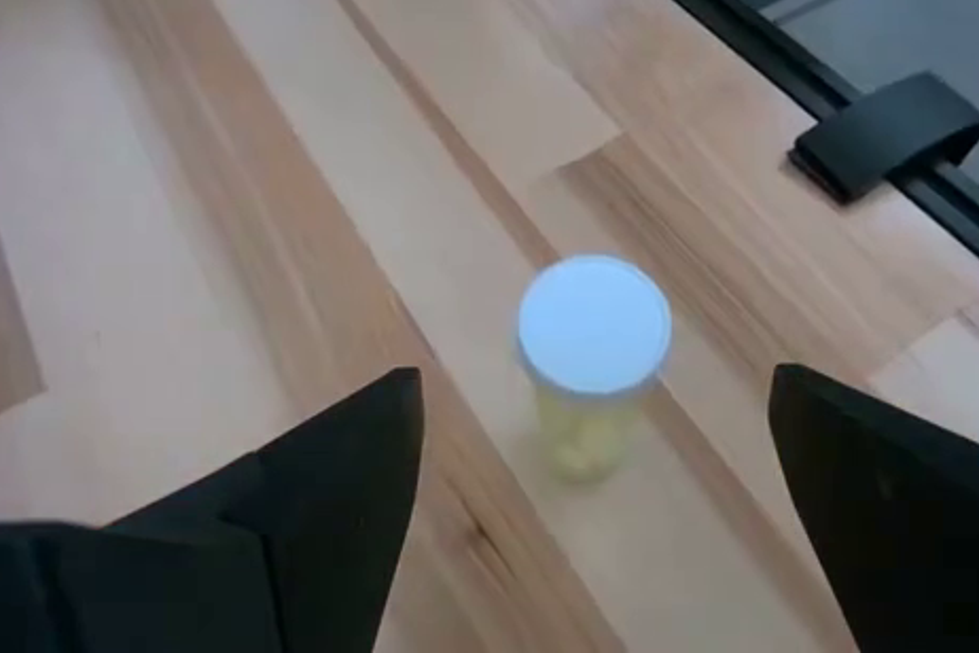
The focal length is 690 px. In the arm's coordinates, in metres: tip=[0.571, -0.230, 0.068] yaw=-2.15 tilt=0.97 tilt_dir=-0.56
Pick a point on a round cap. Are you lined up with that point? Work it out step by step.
Round cap: at (594, 316)
Going straight down, the gripper lands at: (605, 399)
Gap right in the image ≈ -0.002 m
Gap up in the image ≈ 0.013 m
Image right, in the arm's axes = (cos(yaw), sin(yaw)) = (cos(-2.15), sin(-2.15)) = (-0.547, -0.837)
Image up, in the arm's axes = (-sin(yaw), cos(yaw)) = (0.837, -0.547)
Move = gap right × image right + gap up × image up = -0.002 × (-0.547, -0.837) + 0.013 × (0.837, -0.547) = (0.012, -0.005) m
New position = tip + move = (0.571, -0.230) + (0.012, -0.005) = (0.583, -0.235) m
Length of the move = √(0.012² + (-0.005)²) = 0.013 m
Lined up (within 0.02 m)? 0.013 < 0.02, so yes
